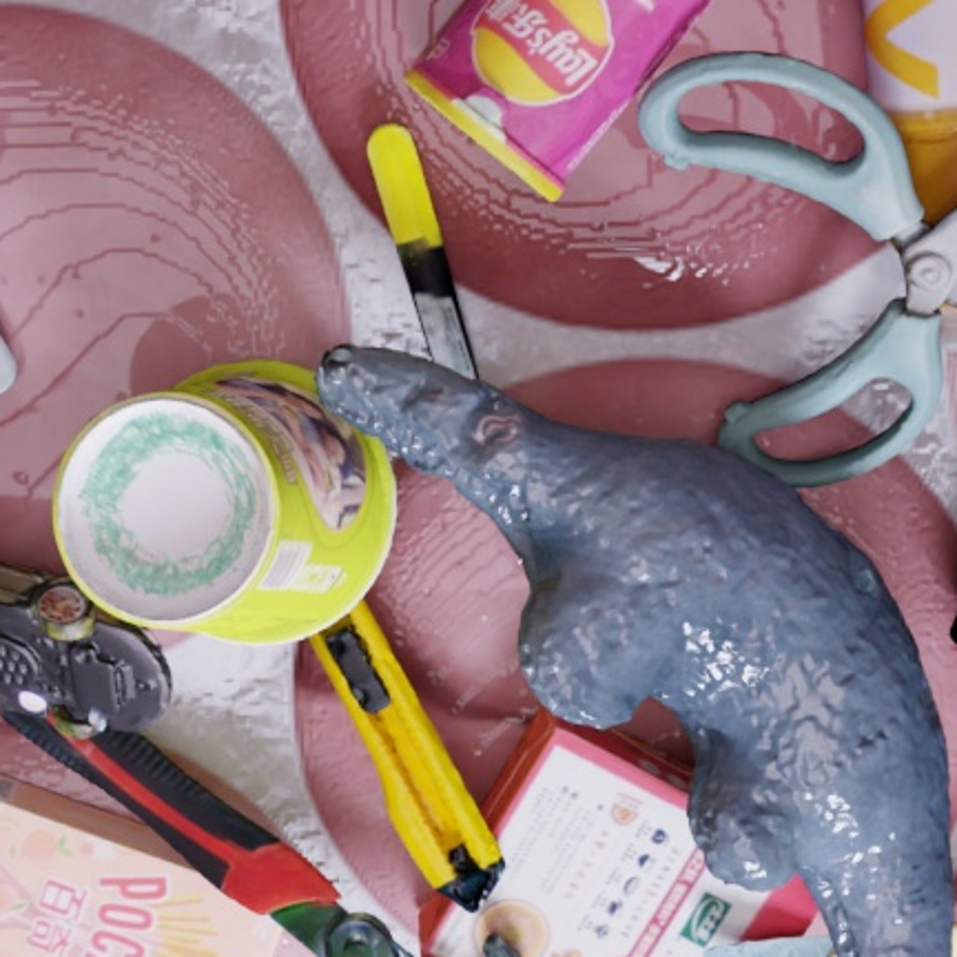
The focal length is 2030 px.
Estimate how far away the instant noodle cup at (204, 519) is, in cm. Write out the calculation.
Endpoints: (52, 497), (398, 497)
Actual size ≈ 12.4 cm
Size in the image = 398 - 52 = 346 px
Distance from the camera = focal length · actual size / size in the image = 2030 · 12.4 / 346 = 72.8 cm
